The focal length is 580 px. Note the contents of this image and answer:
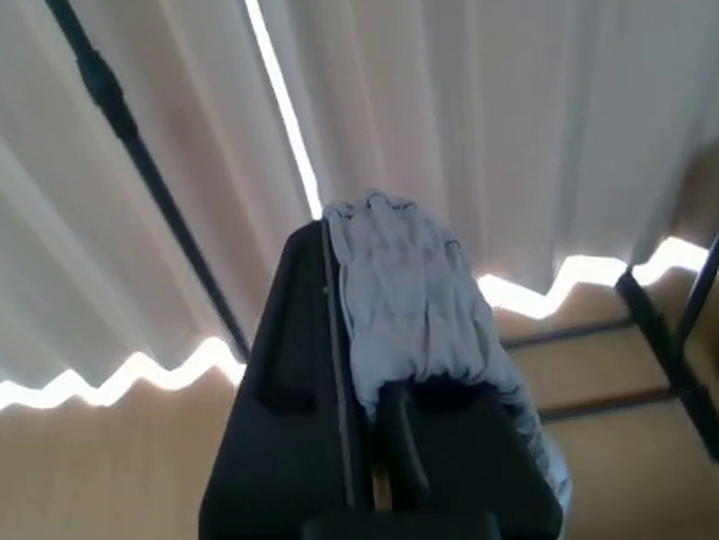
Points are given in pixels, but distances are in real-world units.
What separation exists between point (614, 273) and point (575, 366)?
0.743 feet

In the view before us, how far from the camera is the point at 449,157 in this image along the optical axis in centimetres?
93.1

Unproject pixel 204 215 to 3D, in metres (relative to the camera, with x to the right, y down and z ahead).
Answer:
(-0.269, -0.095, 0.976)

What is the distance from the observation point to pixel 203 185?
0.937 metres

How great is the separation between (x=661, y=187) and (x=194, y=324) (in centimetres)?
93.2

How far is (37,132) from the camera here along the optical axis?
0.785m

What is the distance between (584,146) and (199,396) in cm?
90.0

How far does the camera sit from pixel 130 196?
91.8 cm

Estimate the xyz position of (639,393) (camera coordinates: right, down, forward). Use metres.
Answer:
(0.502, 0.223, 1.097)

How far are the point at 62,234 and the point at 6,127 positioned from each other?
22.8 centimetres

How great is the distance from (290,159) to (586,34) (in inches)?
17.58

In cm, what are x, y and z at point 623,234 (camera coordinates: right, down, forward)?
(50.3, -6.8, 116.2)

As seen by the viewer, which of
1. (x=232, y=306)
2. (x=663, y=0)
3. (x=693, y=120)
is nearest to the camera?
(x=663, y=0)

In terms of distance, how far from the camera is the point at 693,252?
1.226 m

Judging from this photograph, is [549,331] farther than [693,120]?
Yes

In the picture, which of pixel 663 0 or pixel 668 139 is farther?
pixel 668 139

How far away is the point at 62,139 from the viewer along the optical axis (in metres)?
0.811

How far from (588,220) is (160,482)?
98.0 centimetres

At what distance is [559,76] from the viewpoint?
2.754 ft

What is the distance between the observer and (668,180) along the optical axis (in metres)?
1.045

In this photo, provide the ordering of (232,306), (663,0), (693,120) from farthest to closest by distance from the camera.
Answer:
(232,306) > (693,120) > (663,0)

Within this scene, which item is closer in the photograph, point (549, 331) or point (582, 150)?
point (582, 150)

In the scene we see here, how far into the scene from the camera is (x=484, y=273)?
1227mm
